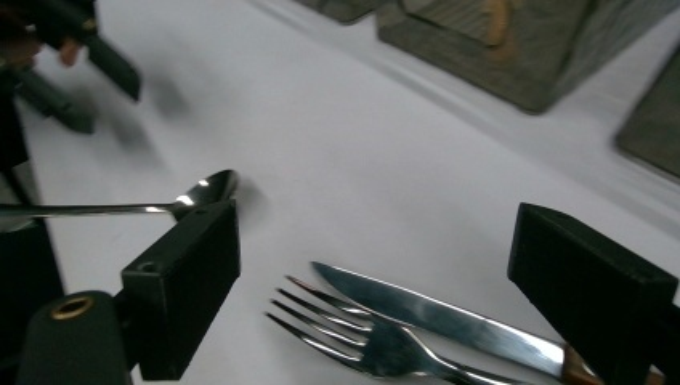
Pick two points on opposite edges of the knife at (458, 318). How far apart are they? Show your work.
True span ≈ 1.3 cm
Opposite edges: (451, 338), (462, 308)
Span in the image = √((462 − 451)² + (338 − 308)²) = 32 px
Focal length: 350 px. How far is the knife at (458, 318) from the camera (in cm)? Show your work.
Depth = focal length × true span ÷ span in the image = 350 × 1.3 ÷ 32 = 14.2 cm
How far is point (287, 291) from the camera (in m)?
0.164
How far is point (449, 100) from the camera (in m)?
0.229
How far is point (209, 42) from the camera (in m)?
0.327
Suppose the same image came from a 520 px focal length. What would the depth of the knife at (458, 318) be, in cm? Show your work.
Depth = focal length × true span ÷ span in the image = 520 × 1.3 ÷ 32 = 21.1 cm
